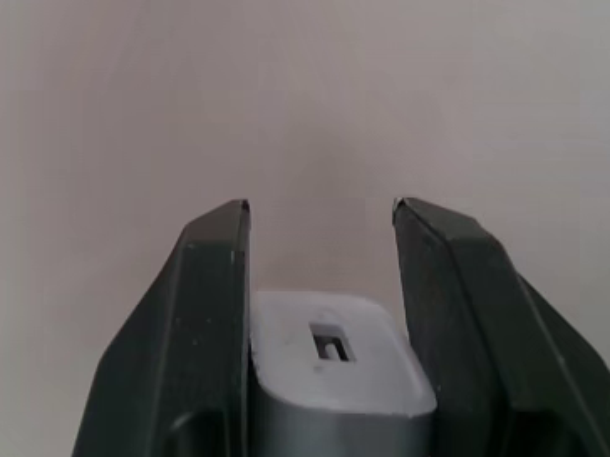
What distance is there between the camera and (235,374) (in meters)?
0.065

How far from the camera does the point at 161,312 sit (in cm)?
7.2

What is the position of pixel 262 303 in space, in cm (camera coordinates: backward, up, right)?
(-8.9, -1.0, -0.6)

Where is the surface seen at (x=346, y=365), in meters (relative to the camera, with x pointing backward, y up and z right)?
(-0.080, -0.016, 0.005)

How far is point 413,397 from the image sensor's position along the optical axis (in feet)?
0.253

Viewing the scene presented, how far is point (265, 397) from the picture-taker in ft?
0.240

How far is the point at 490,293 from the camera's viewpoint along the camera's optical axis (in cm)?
7.4

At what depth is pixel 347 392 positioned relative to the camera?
0.246ft

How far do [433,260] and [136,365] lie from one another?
0.038 metres

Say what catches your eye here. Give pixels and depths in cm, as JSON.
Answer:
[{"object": "white charger", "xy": [334, 412], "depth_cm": 7.2}]

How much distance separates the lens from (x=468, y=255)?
7.9 centimetres

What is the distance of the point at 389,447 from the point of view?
0.246ft

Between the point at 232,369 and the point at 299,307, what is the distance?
0.026 meters
